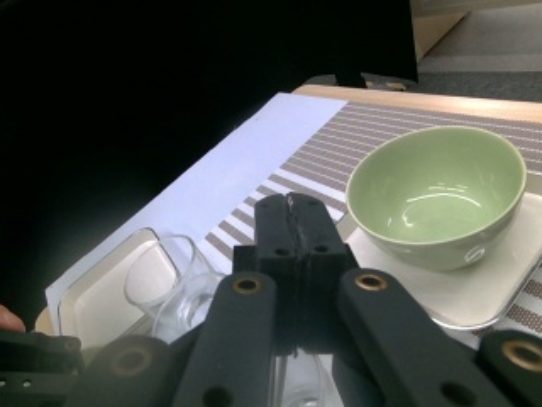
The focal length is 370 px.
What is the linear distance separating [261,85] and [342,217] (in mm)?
1307

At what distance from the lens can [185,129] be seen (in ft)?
4.564

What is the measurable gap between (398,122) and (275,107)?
0.238 meters

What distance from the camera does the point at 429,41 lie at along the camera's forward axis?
183.4cm

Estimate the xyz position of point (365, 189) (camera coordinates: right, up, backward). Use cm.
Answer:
(7.9, 1.2, -31.6)

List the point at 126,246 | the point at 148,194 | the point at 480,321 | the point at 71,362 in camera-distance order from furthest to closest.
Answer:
the point at 148,194 > the point at 126,246 > the point at 480,321 > the point at 71,362

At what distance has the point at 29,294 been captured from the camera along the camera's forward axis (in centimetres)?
119.9

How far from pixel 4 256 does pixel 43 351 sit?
1213mm

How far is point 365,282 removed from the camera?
7.2 cm

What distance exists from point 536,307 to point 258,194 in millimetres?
303

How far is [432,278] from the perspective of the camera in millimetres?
287

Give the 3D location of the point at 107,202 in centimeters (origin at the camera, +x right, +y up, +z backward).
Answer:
(-58.2, 0.3, -127.9)

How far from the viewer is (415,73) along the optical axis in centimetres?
149.1

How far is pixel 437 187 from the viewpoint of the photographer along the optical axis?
1.057 feet

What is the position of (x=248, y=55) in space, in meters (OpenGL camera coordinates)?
(-0.094, 0.596, -1.470)

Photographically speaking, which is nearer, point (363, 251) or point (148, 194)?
point (363, 251)

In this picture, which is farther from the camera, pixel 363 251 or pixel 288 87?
pixel 288 87

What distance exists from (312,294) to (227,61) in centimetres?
146.9

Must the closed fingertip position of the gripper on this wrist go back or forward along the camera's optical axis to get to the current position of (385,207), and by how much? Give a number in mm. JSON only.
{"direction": "forward", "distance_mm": 215}

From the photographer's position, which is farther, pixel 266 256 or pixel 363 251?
pixel 363 251

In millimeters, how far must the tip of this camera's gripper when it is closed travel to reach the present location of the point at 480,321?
209

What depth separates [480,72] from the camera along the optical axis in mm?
1546

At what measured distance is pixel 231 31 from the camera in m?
1.390

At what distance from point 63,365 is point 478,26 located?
2.178 meters

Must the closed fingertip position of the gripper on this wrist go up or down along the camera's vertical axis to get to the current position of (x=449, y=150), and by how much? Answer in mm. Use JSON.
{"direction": "up", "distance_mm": 50}

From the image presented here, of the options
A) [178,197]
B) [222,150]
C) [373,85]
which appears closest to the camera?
[178,197]

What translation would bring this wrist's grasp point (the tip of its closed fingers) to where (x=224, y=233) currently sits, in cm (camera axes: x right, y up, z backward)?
(-6.0, -3.0, -33.2)
